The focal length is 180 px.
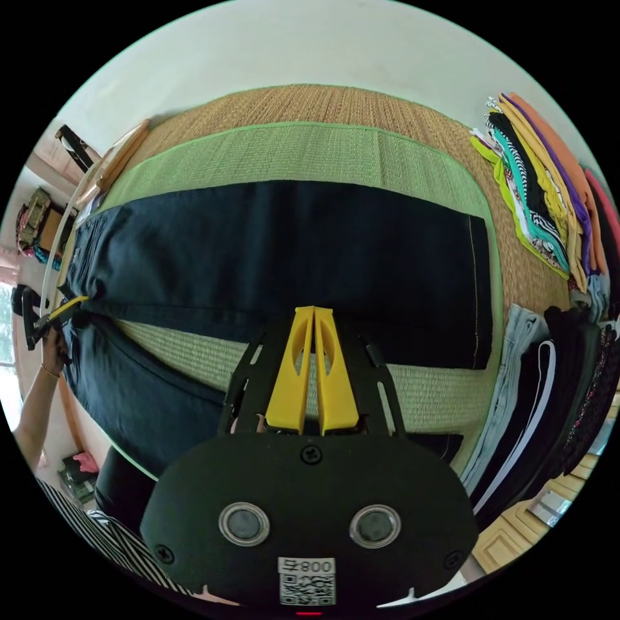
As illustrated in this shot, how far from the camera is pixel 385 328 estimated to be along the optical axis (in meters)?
0.20

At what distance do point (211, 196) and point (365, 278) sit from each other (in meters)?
0.27

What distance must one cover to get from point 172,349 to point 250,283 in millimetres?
161

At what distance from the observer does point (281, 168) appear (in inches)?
9.24

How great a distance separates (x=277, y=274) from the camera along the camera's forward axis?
0.692 feet

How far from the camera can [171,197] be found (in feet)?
0.74

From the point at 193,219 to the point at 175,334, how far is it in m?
0.18

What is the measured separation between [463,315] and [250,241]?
0.30m

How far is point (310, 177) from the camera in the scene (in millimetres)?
230

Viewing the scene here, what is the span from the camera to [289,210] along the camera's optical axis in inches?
8.43

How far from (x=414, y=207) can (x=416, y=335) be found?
18.3 centimetres

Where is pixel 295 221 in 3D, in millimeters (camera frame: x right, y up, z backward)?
(-22, 120, -214)

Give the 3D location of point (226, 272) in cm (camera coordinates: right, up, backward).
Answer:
(-11.2, 5.5, -21.5)

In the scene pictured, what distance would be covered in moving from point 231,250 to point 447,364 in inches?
12.78

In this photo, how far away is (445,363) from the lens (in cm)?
19.7

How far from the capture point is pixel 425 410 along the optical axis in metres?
0.20

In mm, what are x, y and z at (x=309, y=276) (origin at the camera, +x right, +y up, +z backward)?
(-4, 45, -210)

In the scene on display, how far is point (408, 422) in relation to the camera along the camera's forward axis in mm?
193
